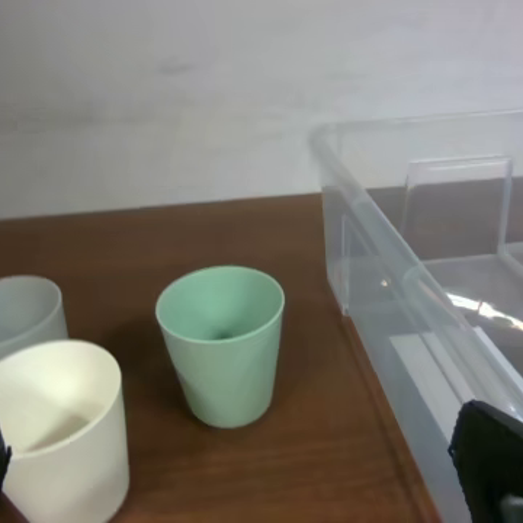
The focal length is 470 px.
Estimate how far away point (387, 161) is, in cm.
41.0
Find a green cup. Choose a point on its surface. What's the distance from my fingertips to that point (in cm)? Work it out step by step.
Where the fingertips would meet: at (228, 429), depth ≈ 9.5 cm
Green cup: at (221, 305), depth ≈ 32.5 cm
Forward = object depth - fingertip depth = 32.5 - 9.5 = 23.0 cm
Right of the fingertips ≈ -0.7 cm
Down from the fingertips ≈ -0.4 cm
Straight-line distance = sqrt(forward^2 + right^2 + down^2) = sqrt(23.0^2 + (-0.7)^2 + (-0.4)^2) = 23.0 cm
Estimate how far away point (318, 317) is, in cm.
40.3
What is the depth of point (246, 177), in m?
0.622
